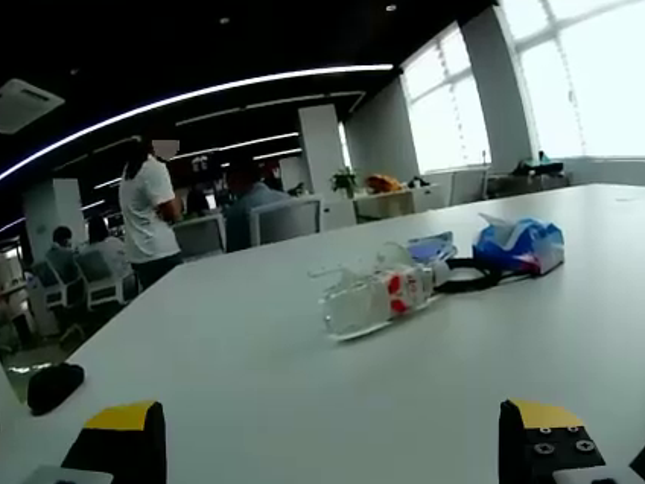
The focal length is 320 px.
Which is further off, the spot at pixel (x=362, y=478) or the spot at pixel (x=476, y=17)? spot at pixel (x=476, y=17)
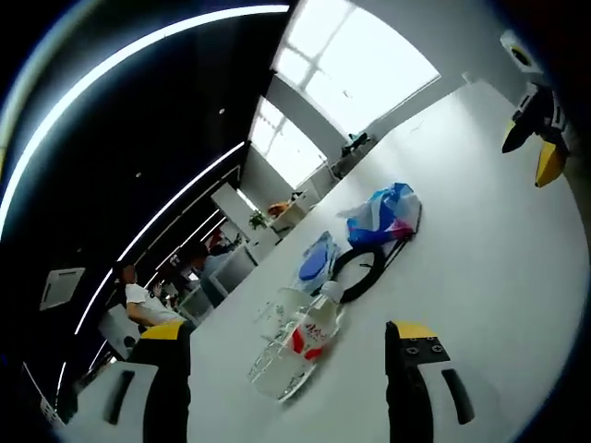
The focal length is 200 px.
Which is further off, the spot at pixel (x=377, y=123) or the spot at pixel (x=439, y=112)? spot at pixel (x=377, y=123)
